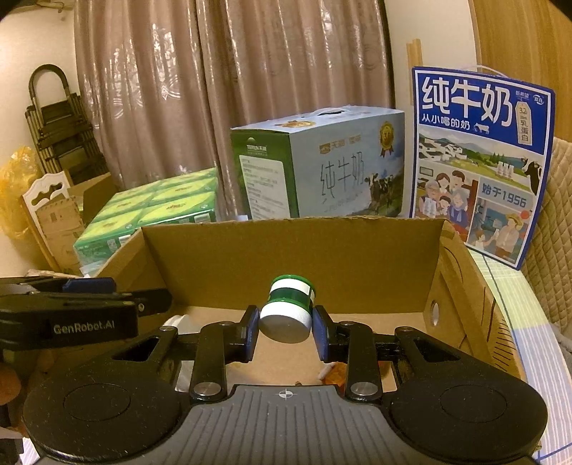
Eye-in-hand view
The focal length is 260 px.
| measured depth of the point at (383,134) | 0.366 m. |
| the point at (488,268) distance to camera | 0.327 m. |
| est. distance the point at (488,268) to the point at (178,152) | 1.506 m. |
| true distance the point at (193,175) to the point at (515,266) | 0.643 m. |
| est. distance the point at (383,134) to the point at (295,131) | 0.180 m. |
| the point at (515,266)/the point at (193,175) farther from lens | The point at (193,175). |
| the point at (178,152) distance to camera | 1.374 m. |
